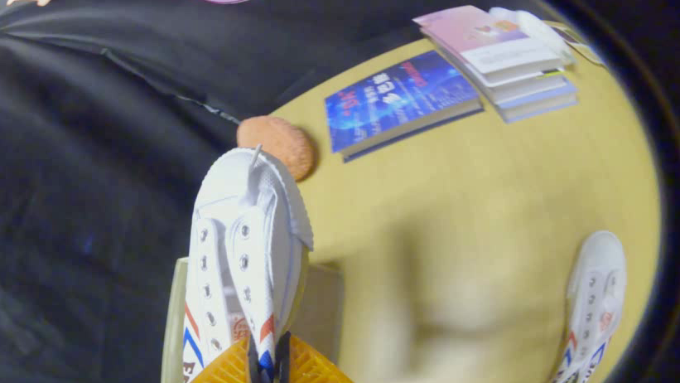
The white sneaker at (243, 259) is it farther from camera than the pale storage box at (175, 333)?

No.

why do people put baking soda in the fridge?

it helps absorb bad smells from food.

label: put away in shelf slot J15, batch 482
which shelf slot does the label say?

shelf slot J15

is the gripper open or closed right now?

closed on something

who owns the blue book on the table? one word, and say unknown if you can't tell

unknown

is the spot at pixel (496, 283) behind the black cloth wall at (49, 176) depth-wise

No.

Say whether the blue book at (401, 101) is located less than 100 centimeters from the camera that shot this.

Yes.

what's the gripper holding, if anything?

a white sneaker

Tell me how far into the scene the spot at pixel (268, 269) sits, measured from the camera. Use a full sentence.

Measured from the camera, the spot at pixel (268, 269) is 11.2 centimeters away.

